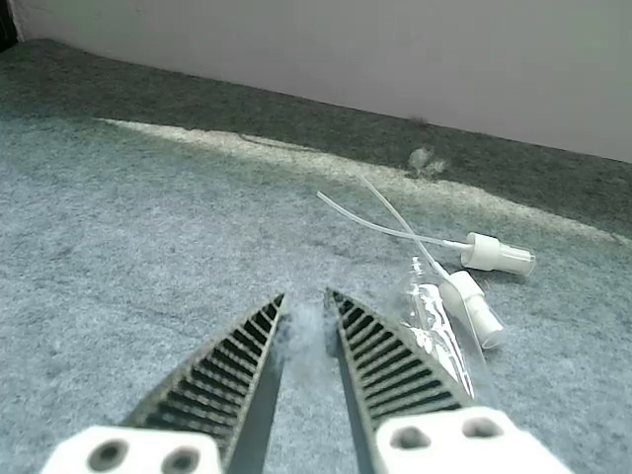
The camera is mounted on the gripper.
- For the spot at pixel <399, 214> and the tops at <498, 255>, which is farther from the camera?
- The spot at pixel <399, 214>, by depth.
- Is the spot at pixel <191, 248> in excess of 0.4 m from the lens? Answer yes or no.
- No
